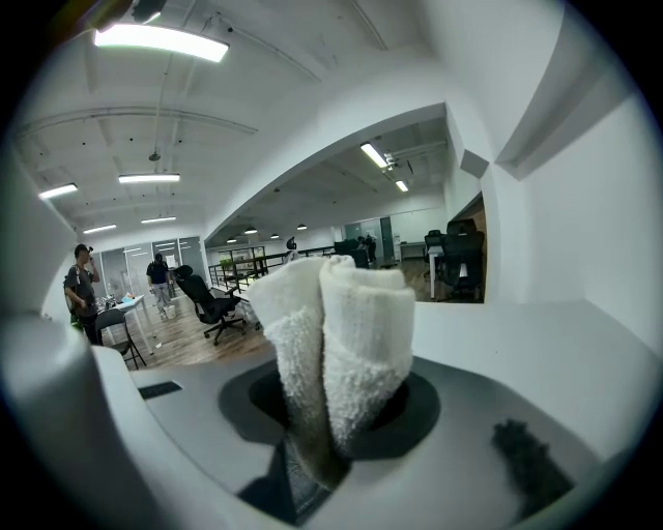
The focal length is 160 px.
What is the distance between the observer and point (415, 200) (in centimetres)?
494.3

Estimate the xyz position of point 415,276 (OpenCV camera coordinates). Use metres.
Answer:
(2.071, 0.246, 3.651)

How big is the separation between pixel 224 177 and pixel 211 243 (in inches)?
112.23

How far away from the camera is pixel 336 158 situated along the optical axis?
3.706 m

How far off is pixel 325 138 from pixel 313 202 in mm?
3960

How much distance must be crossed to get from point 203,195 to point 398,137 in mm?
6200

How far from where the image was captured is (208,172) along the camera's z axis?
319.7 cm

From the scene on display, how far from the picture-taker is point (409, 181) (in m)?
4.881

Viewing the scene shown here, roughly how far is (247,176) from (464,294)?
421.9cm

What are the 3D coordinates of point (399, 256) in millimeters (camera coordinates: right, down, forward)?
(2429, -402, 5491)

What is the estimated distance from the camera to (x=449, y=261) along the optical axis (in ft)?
5.503

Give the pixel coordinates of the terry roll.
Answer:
(333, 331)

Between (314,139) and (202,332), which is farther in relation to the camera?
(202,332)

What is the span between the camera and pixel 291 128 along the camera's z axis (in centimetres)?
173.8

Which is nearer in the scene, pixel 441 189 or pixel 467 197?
pixel 467 197

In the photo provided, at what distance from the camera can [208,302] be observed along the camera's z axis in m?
1.643

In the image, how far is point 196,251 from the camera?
4.843 meters

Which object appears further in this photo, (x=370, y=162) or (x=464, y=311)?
(x=370, y=162)
